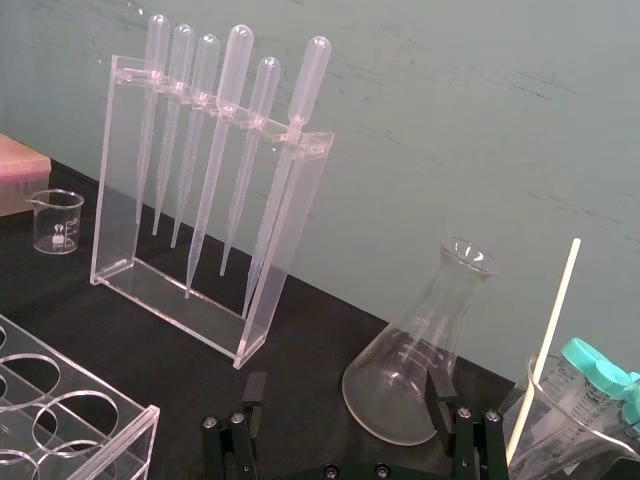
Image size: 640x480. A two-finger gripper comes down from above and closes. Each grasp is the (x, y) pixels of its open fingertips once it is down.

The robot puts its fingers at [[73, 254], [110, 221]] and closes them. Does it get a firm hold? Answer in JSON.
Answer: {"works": false, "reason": "slips"}

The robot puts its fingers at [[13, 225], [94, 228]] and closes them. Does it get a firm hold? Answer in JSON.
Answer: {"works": true}

